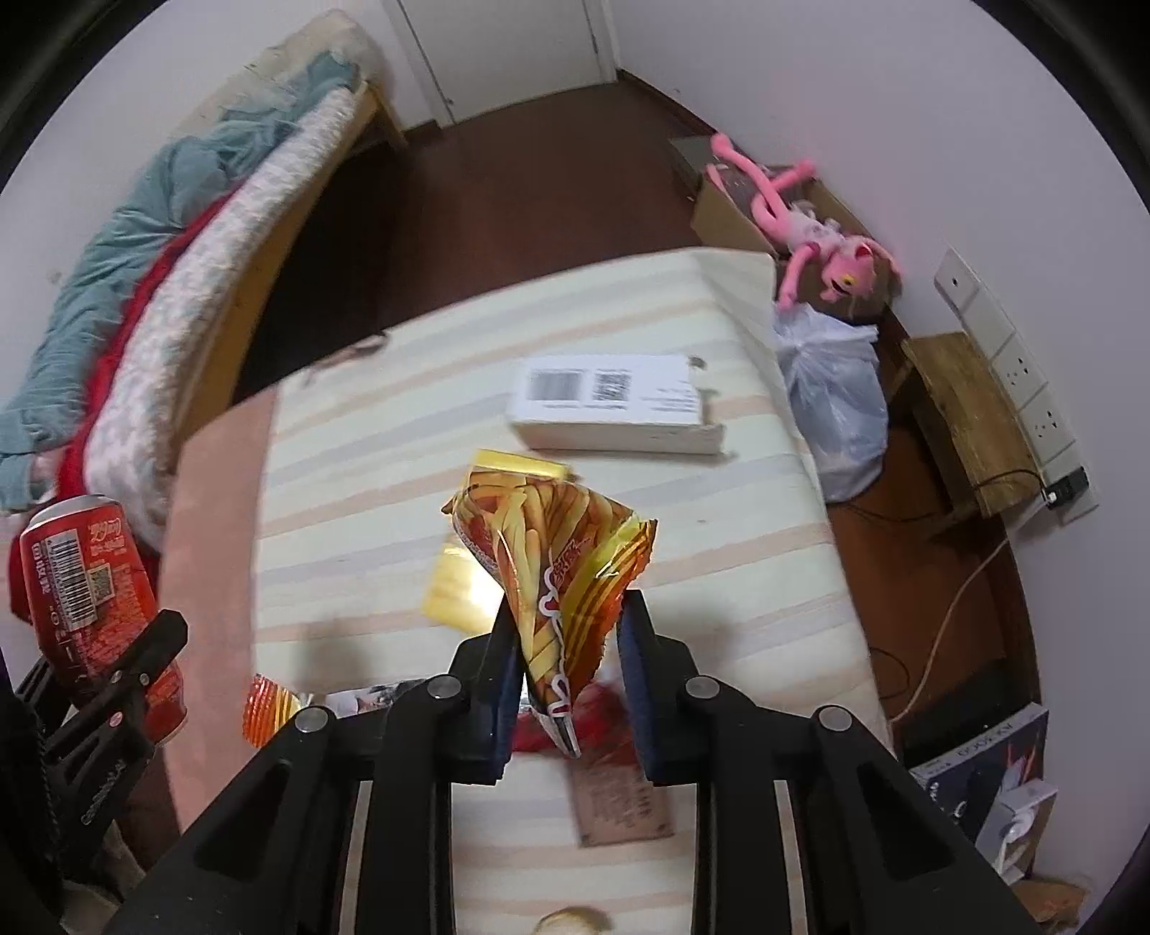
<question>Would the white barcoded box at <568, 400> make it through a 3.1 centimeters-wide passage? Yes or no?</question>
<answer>No</answer>
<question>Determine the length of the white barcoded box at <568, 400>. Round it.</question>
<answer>10 centimeters, roughly.</answer>
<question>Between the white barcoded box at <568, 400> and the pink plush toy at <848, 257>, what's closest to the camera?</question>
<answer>The white barcoded box, I think.</answer>
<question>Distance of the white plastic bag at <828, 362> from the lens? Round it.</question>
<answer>Roughly 54 centimeters.</answer>
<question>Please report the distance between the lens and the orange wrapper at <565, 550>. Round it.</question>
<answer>Somewhere near 11 centimeters.</answer>
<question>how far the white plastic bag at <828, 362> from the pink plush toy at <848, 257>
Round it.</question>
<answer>approx 17 centimeters</answer>
